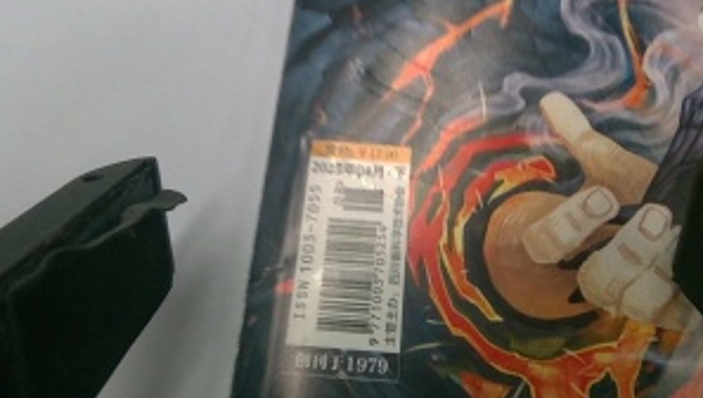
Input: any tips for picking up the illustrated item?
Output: grip it gently, avoid creasing it
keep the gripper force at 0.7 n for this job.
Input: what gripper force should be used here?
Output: the gripper force should be 0.7 n.
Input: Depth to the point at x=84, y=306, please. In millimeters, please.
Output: 67 mm
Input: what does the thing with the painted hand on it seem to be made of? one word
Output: paper
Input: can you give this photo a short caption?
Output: a gripper reaches around an illustrated magazine lying on a pale surface.
